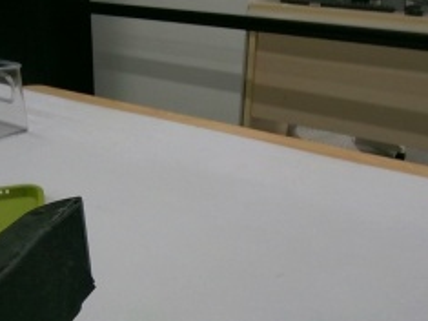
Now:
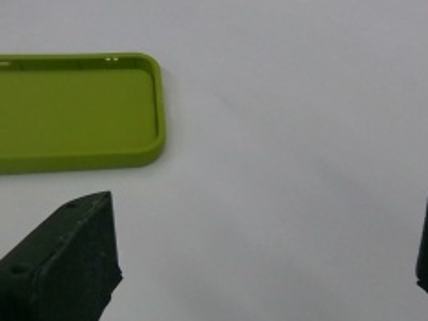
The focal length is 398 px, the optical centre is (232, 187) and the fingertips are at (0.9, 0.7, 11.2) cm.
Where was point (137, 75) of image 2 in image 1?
[25, 200]
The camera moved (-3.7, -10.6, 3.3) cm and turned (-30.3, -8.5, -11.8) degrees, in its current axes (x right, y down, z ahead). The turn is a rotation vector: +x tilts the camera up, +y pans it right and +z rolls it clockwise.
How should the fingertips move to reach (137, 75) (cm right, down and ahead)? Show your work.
Same point in image 1: (25, 200)
Lens distortion: small
Without the rotation = (25, 200) rotated by (30.3, 8.5, 11.8) degrees = (95, -64)
Shift in y = -64 - 75 = -139 px
Pixels from centre = -64 - 187 = -251 px
Depth = (focal length × move down - pixels from centre × move ahead) / shift = (398 × (-10.6) - (-251) × 3.3) / (-139) = (-4218.8 - (-828.3)) / (-139) = -3390.5 / (-139) = 24.4 cm
Right of the camera = (x - centre x) × depth / focal length = (137 - 232) × 24.4 / 398 = -5.8 cm
Down from the camera = (y - centre y) × depth / focal length = (75 - 187) × 24.4 / 398 = -6.9 cm
From the fingertips = (right, down, depth) - fingertips = (-5.8, -6.9, 24.4) - (0.9, 0.7, 11.2) = (-6.7, -7.6, 13.2) cm
Between the fingers? no
